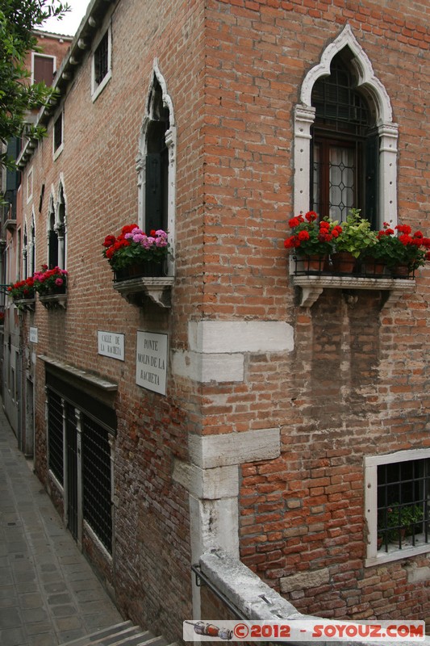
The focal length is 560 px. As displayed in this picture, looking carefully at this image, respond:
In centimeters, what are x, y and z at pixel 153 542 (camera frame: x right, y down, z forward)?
(-65, 231, 591)

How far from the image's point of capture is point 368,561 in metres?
5.35

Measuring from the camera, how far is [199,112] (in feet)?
15.6

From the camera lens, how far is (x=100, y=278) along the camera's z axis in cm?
799

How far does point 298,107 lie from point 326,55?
1.90 ft

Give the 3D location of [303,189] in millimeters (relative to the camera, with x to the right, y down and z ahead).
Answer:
(799, -1203, 5051)

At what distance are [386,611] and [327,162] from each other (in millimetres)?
4397

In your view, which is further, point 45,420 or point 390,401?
point 45,420

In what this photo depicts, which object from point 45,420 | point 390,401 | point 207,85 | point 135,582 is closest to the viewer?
point 207,85

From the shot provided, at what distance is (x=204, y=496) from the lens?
465cm

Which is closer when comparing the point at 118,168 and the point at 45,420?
the point at 118,168

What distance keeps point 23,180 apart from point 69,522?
9680mm

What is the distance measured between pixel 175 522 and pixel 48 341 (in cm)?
772

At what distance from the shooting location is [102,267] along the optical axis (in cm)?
794

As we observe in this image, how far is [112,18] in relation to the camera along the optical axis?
739cm

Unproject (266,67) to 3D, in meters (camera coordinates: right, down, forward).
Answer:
(0.45, -2.22, 4.87)

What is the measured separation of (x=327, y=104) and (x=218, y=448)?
11.1ft

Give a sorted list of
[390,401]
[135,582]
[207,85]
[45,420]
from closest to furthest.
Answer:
1. [207,85]
2. [390,401]
3. [135,582]
4. [45,420]

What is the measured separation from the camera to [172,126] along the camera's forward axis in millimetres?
5324

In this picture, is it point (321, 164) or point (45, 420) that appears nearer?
point (321, 164)

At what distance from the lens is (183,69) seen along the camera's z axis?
5105mm

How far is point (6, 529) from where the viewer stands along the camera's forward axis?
35.1ft

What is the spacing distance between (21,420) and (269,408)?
13.8 m
